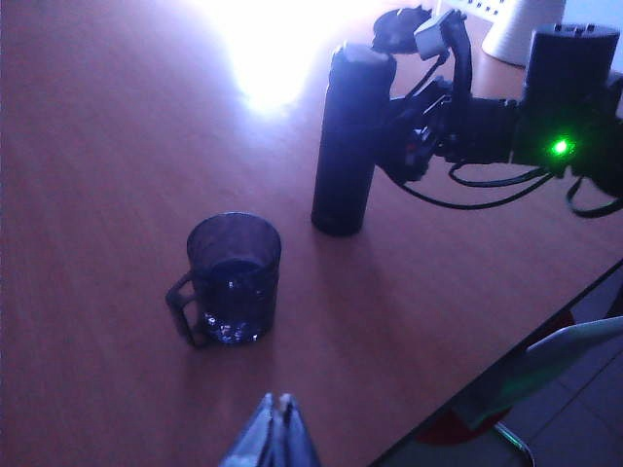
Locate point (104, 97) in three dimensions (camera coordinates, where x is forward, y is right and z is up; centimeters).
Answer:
(73.6, -35.6, 22.7)

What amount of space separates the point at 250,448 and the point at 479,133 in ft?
1.223

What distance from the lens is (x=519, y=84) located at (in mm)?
943

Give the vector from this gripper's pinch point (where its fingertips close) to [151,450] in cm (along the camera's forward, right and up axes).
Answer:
(24.3, -11.9, -12.7)

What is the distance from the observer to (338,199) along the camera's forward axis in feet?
1.620

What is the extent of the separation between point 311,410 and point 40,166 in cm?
48.1

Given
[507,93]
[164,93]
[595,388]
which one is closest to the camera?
[164,93]

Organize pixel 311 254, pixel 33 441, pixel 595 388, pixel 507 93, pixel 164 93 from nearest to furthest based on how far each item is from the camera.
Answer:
pixel 33 441, pixel 311 254, pixel 164 93, pixel 507 93, pixel 595 388

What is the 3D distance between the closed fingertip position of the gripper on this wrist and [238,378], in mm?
313

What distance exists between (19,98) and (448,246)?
2.296 feet

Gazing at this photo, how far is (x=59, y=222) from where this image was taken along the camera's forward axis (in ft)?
1.680

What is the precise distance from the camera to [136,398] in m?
0.367

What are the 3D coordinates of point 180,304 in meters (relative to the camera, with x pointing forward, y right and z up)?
(0.346, -0.109, -0.054)

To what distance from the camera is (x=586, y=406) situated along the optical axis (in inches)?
51.22

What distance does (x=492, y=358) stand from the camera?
0.429 meters

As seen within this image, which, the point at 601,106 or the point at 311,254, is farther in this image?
the point at 311,254

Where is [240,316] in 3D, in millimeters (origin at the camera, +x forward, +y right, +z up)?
(382, -68, -71)

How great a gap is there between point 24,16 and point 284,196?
33.18 inches

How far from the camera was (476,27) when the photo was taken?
47.85 inches

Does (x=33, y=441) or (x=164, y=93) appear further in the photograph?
(x=164, y=93)

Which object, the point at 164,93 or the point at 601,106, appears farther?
the point at 164,93

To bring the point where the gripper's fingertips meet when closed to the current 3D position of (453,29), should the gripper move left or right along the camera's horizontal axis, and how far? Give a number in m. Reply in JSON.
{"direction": "right", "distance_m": 0.117}

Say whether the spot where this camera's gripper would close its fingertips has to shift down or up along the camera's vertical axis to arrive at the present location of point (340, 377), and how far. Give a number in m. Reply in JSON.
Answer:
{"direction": "down", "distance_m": 0.091}

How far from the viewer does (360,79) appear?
1.315ft

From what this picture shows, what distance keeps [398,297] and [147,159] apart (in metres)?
0.397

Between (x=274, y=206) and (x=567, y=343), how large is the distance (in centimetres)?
35.6

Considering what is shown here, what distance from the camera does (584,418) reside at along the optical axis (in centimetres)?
127.2
